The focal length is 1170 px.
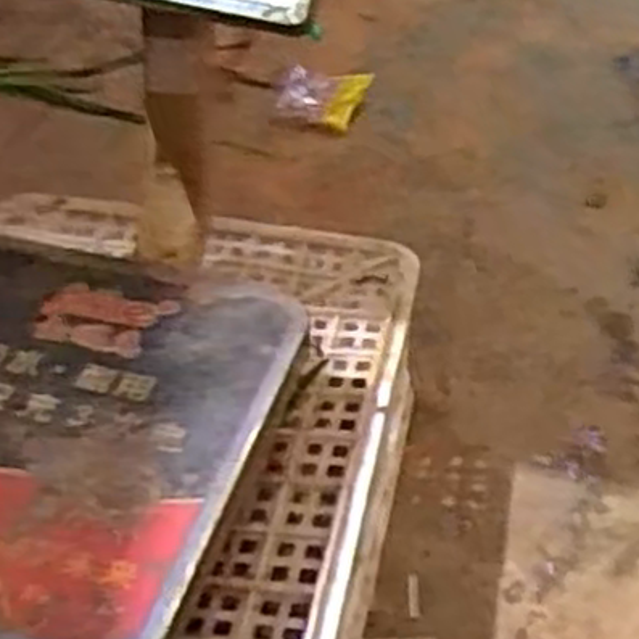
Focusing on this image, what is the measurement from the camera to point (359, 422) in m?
0.889

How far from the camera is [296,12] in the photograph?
0.763 metres

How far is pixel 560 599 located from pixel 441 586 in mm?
99

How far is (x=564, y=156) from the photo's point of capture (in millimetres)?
1415

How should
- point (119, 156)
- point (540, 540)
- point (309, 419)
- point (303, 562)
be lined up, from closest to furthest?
point (303, 562) → point (309, 419) → point (540, 540) → point (119, 156)

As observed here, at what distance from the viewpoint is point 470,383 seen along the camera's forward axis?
1149 millimetres

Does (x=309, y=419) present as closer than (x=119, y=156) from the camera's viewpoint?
Yes

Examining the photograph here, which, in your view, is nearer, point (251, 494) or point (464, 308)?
point (251, 494)

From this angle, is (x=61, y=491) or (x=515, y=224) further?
(x=515, y=224)

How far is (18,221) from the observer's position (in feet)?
3.450

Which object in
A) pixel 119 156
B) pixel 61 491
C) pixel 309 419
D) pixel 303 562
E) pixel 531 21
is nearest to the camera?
pixel 61 491

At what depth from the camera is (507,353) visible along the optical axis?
1174 mm

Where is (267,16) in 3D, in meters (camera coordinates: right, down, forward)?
(-0.035, -0.200, 0.768)

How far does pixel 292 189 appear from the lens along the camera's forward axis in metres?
1.405

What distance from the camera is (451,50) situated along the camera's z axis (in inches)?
61.15

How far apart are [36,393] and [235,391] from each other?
0.420 feet

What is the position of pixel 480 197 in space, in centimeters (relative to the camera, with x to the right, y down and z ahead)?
(18.7, -14.2, 134.6)

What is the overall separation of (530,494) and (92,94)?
0.741m

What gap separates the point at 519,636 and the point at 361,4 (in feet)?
3.140

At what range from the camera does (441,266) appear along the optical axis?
1269 millimetres

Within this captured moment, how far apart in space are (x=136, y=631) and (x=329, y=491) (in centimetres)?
21.6

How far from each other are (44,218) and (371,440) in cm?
37.2

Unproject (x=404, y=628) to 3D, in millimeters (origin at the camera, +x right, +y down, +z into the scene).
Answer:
(69, 246, 959)
